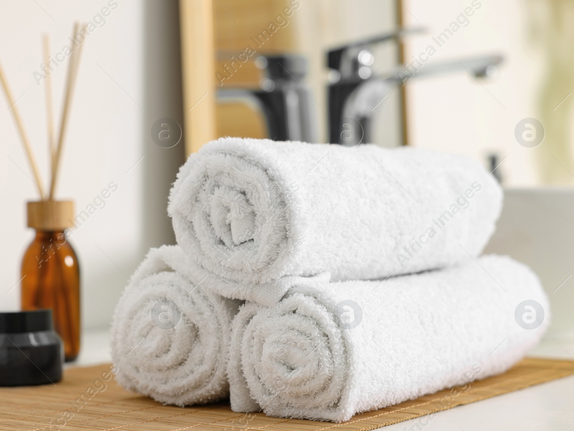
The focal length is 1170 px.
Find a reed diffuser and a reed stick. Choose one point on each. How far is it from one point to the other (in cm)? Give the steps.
Reed diffuser: pixel (50, 214), depth ~ 104.6 cm
Reed stick: pixel (66, 103), depth ~ 109.6 cm
Offset across the image ~ 10.4 cm
Depth offset = 109.6 - 104.6 = 5.0 cm
Distance = sqrt(offset across the image**2 + depth offset**2) = sqrt(10.4**2 + 5.0**2) = 11.5 cm
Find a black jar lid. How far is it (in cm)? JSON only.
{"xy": [17, 321], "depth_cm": 92.6}
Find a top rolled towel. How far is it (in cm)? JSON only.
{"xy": [328, 210], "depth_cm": 79.0}
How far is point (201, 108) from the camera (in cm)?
128.3
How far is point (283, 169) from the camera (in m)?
0.769
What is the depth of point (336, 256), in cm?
80.3
